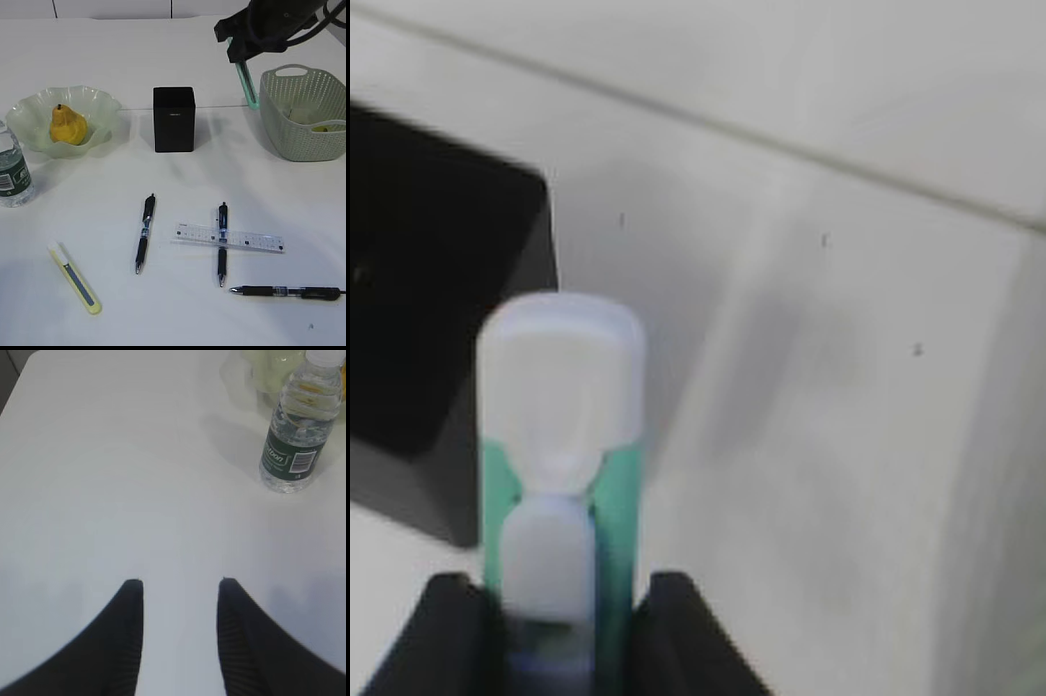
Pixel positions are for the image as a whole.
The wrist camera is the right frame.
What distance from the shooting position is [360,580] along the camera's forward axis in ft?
1.064

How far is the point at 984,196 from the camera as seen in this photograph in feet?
1.251

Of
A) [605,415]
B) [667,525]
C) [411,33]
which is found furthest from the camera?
[411,33]

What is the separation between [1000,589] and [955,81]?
17.0 cm

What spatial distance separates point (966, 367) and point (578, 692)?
0.894 ft

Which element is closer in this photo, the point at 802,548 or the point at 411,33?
the point at 802,548

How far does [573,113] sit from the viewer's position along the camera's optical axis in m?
0.385

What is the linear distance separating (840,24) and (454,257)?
0.201 metres

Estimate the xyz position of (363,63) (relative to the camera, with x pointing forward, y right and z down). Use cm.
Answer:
(38.8, -11.8, -10.1)

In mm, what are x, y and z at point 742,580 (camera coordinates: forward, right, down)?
(332, 13, 68)

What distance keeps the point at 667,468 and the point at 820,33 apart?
164 millimetres

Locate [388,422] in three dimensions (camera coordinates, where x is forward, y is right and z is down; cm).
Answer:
(24.0, -6.8, 1.6)

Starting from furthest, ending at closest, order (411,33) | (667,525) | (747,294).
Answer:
(411,33)
(747,294)
(667,525)

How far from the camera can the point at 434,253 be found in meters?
0.257

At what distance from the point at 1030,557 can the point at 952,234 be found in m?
0.104

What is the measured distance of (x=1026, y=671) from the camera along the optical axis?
309 mm

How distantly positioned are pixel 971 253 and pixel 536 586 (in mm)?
294

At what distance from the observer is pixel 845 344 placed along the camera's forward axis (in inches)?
14.19

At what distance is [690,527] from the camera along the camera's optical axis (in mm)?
336

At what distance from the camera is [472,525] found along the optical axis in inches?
12.25

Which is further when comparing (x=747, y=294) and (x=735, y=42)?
(x=735, y=42)

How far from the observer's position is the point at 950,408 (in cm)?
35.5

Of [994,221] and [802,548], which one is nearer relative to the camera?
[802,548]
